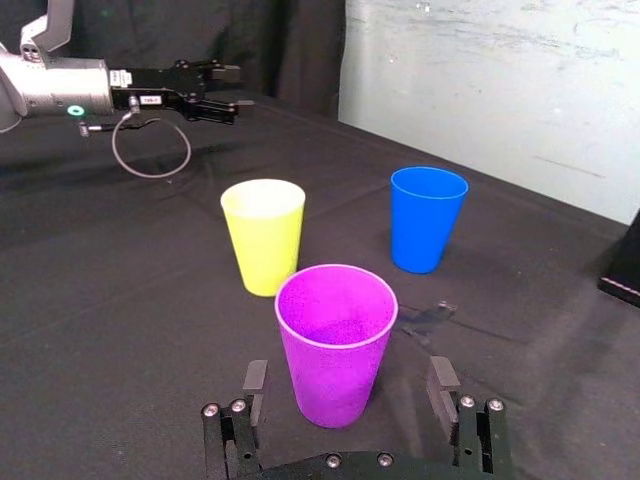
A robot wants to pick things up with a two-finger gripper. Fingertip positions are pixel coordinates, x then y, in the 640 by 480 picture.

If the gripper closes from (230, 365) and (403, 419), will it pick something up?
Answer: No

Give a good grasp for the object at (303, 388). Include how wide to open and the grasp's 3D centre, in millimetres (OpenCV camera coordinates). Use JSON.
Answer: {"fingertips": [[258, 334], [410, 343]], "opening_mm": 85, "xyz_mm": [6, 52, 220]}

